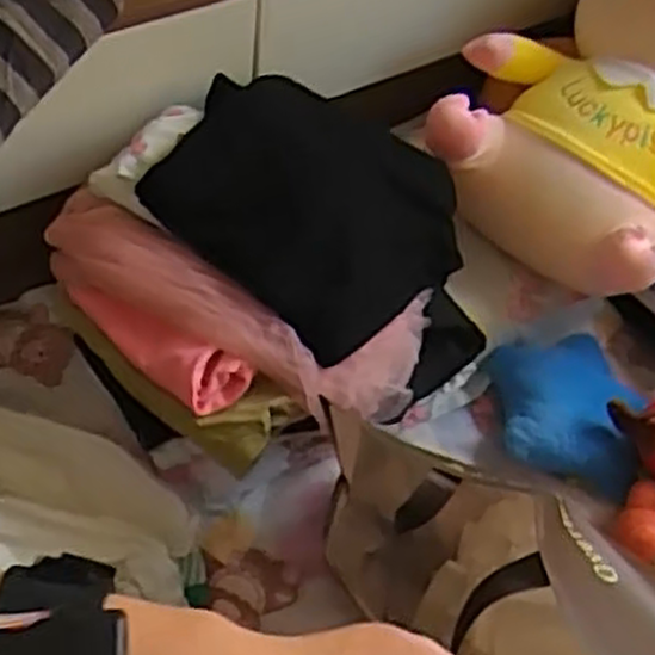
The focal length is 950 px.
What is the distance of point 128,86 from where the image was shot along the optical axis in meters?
0.905

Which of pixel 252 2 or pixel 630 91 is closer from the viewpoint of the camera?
pixel 252 2

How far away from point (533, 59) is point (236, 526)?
0.602 metres

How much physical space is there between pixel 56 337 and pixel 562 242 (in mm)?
547

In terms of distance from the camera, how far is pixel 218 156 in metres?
0.824

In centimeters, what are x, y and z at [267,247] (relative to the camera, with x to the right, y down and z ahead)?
(-5.2, -7.0, 82.4)

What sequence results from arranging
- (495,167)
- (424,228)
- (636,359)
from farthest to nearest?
(636,359) → (495,167) → (424,228)

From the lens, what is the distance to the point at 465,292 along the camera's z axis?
106.4cm

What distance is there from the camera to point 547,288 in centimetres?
107.2

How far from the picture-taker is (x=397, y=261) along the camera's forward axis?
865 millimetres

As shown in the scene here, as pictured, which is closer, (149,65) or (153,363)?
(153,363)

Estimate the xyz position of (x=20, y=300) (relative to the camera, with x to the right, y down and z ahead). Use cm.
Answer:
(-33.0, -3.0, 101.6)

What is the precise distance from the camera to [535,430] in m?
0.968

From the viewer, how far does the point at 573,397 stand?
1015mm

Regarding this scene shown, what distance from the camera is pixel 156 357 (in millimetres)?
803

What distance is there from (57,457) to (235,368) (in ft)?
0.794

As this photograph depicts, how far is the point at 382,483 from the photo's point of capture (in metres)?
0.950

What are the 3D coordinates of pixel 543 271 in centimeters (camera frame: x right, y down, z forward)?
(23.7, -6.2, 105.4)

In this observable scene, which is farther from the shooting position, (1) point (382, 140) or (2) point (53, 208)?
(2) point (53, 208)

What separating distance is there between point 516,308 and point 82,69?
529 mm

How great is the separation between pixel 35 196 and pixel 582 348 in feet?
1.990

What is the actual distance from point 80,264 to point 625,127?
1.909ft

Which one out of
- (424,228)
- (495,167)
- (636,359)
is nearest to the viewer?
(424,228)
